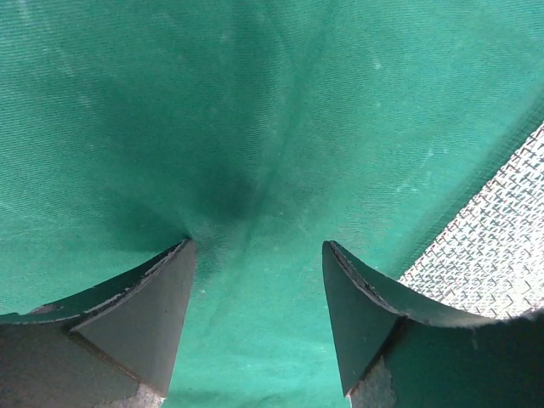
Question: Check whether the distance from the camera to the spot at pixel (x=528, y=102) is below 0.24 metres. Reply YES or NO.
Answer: YES

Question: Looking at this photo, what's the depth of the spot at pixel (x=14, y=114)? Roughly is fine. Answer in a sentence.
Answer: The distance from the camera to the spot at pixel (x=14, y=114) is 0.10 metres.

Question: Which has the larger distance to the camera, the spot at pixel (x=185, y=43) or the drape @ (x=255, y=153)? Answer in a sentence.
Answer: From the camera's viewpoint, the farther of the spot at pixel (x=185, y=43) and the drape @ (x=255, y=153) is the drape @ (x=255, y=153).

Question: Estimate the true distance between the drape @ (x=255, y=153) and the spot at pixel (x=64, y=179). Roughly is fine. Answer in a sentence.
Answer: Taking depth into account, the drape @ (x=255, y=153) and the spot at pixel (x=64, y=179) are 0.07 metres apart.

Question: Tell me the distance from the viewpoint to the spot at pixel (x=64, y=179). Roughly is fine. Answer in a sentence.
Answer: The spot at pixel (x=64, y=179) appears at a camera distance of 0.11 metres.

